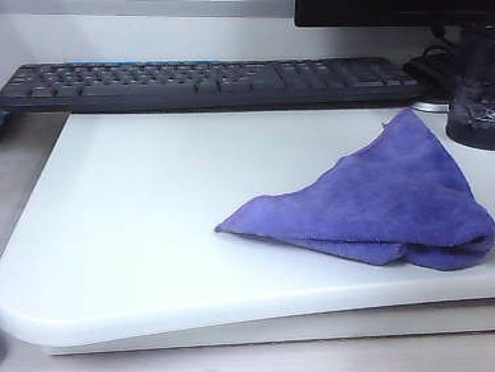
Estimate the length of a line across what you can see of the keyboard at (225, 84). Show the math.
Real size ≈ 43.0 cm
Edge pixels: (1, 88), (417, 82)
Size in the image = √((417 − 1)² + (88 − 82)²) = 416 px
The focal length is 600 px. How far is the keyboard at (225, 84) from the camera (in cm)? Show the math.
Depth = focal length × real size / size in the image = 600 × 43.0 / 416 = 62.0 cm
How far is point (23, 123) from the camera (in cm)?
71.5
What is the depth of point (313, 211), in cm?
38.0
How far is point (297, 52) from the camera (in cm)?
74.4
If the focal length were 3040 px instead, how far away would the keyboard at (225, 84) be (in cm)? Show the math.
Depth = focal length × real size / size in the image = 3040 × 43.0 / 416 = 314.2 cm
